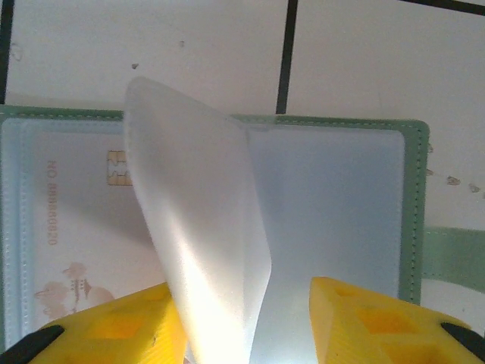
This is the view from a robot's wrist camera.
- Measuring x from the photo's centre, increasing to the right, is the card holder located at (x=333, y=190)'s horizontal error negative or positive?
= positive
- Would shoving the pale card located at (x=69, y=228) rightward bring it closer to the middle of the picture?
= yes
